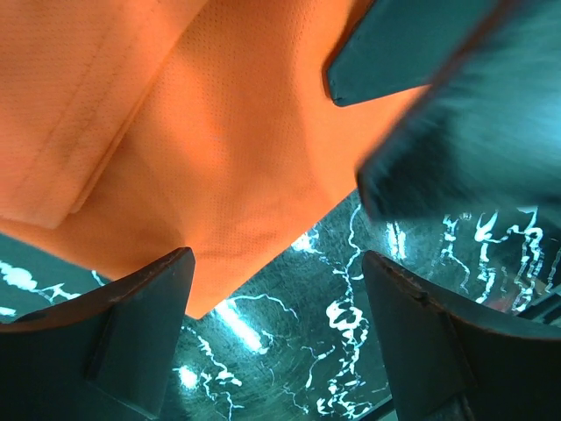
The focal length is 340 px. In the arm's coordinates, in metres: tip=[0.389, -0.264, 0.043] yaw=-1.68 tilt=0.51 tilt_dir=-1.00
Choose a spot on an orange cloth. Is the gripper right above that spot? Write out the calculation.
Orange cloth: at (166, 124)
Spot straight below the gripper: (265, 239)
Offset right in the image ≈ -0.036 m
Offset up in the image ≈ 0.058 m
Image right, in the arm's axes = (cos(yaw), sin(yaw)) = (cos(-1.68), sin(-1.68)) = (-0.109, -0.994)
Image up, in the arm's axes = (-sin(yaw), cos(yaw)) = (0.994, -0.109)
Move = offset right × image right + offset up × image up = -0.036 × (-0.109, -0.994) + 0.058 × (0.994, -0.109) = (0.062, 0.029) m
Goal = tip + move = (0.389, -0.264) + (0.062, 0.029) = (0.451, -0.235) m
Length of the move = √(0.062² + 0.029²) = 0.068 m
Lined up (within 0.02 m)? 0.068 ≥ 0.02, so no
